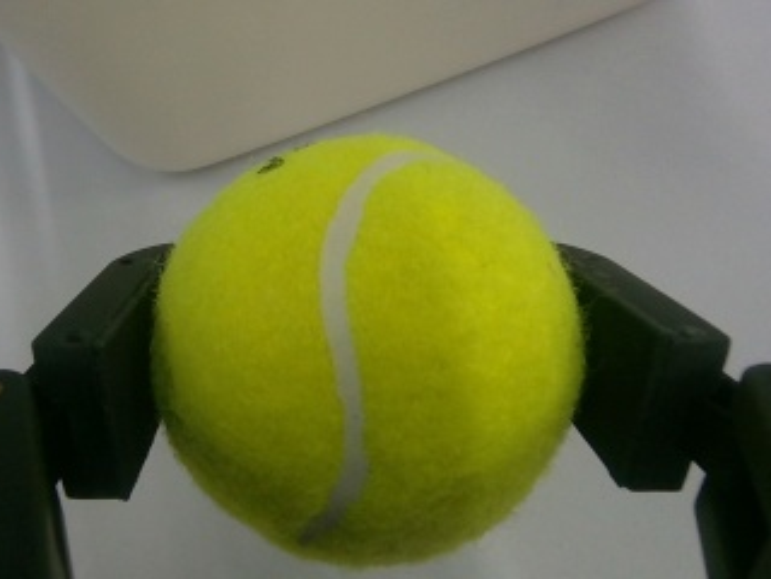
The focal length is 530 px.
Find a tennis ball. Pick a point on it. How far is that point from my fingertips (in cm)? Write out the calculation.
Where the fingertips would meet: at (358, 319), depth ≈ 11.2 cm
Tennis ball: at (369, 355), depth ≈ 6.5 cm
Ahead = object depth - fingertip depth = 6.5 - 11.2 = -4.7 cm
Right of the fingertips ≈ -0.2 cm
Down from the fingertips ≈ 0.2 cm
Total distance = √(ahead² + right² + down²) = √((-4.7)² + (-0.2)² + 0.2²) = 4.7 cm
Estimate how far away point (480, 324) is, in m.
0.066
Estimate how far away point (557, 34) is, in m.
0.197
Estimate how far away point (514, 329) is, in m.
0.068
